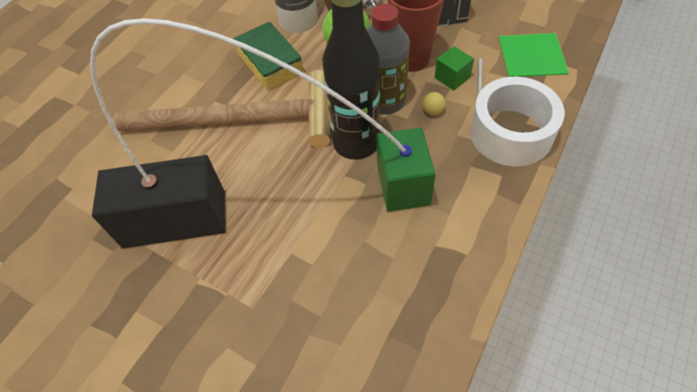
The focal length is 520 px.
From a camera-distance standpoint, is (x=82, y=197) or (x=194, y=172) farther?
(x=82, y=197)

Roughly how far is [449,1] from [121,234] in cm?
52.9

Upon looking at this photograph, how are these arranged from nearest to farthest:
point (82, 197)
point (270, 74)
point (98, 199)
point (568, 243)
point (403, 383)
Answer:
point (403, 383) → point (98, 199) → point (82, 197) → point (270, 74) → point (568, 243)

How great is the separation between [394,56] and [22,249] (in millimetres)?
486

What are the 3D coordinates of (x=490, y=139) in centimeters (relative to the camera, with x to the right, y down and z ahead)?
(16.6, -6.6, 60.5)

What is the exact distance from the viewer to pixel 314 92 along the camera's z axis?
0.671m

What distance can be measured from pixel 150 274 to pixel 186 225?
0.070 meters

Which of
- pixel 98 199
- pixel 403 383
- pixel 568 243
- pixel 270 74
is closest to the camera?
pixel 403 383

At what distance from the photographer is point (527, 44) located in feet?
2.396

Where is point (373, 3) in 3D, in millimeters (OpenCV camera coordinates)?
(36, -284, 762)

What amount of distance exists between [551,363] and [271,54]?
1.134 m

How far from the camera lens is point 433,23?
0.648 metres

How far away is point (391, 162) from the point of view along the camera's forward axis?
554 mm

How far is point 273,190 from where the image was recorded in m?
0.624

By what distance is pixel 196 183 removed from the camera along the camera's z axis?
0.540 meters

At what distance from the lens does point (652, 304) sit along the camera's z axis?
1449 millimetres

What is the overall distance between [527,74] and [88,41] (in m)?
0.650

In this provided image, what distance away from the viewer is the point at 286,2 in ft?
2.390

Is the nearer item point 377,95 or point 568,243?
point 377,95

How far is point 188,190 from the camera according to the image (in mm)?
535

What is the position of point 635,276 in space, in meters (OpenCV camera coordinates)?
(0.833, 0.233, 1.495)

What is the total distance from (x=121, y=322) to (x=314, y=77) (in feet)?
1.237

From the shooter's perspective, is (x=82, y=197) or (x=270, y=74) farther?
(x=270, y=74)
